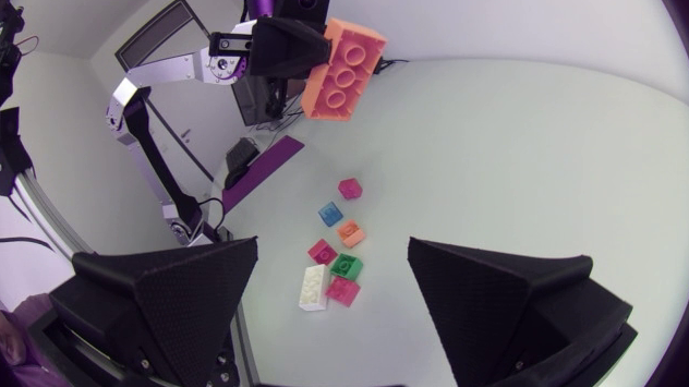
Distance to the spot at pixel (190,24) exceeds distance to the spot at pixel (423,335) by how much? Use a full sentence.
Relative to the camera, the spot at pixel (190,24) is deeper than the spot at pixel (423,335) by 1.902m.
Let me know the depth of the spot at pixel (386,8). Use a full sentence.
The z-distance from the camera to the spot at pixel (386,8) is 0.748m.
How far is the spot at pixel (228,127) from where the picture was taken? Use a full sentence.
From where the picture was taken, the spot at pixel (228,127) is about 2.764m away.
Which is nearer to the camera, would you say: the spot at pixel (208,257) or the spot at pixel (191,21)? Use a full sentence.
Between the spot at pixel (208,257) and the spot at pixel (191,21), the lens is nearest to the spot at pixel (208,257).
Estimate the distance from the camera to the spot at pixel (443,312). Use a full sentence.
The range from the camera to the spot at pixel (443,312) is 0.080m.
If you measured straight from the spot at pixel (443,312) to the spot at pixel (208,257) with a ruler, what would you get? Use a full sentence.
In the real scene, the spot at pixel (443,312) and the spot at pixel (208,257) are separated by 0.084m, point to point.
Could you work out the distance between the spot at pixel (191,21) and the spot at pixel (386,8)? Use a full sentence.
As the crow flies, the spot at pixel (191,21) to the spot at pixel (386,8) is 2.874m.
